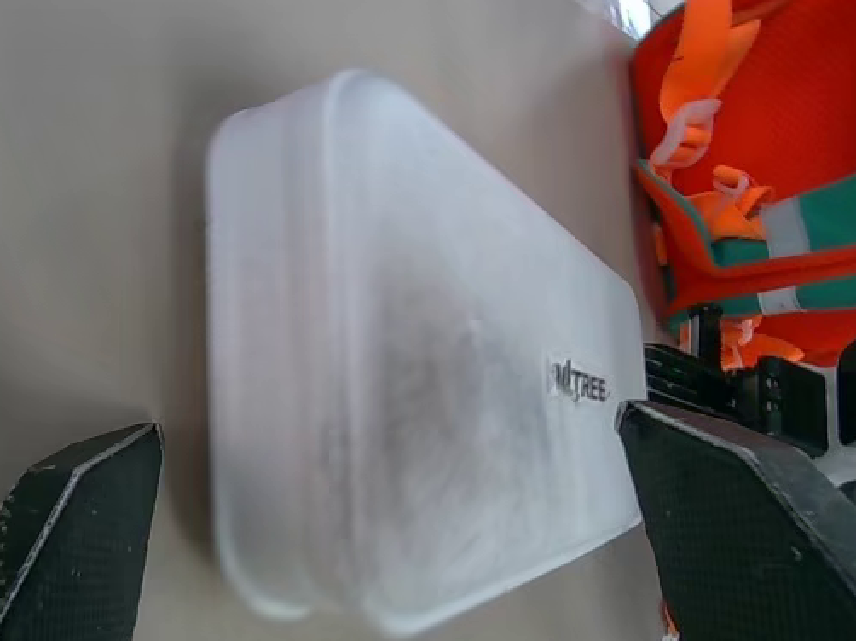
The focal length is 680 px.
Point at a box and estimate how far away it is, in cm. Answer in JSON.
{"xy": [415, 369], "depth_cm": 9.8}
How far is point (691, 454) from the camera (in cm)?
8.2
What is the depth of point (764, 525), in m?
0.07
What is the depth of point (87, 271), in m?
0.10
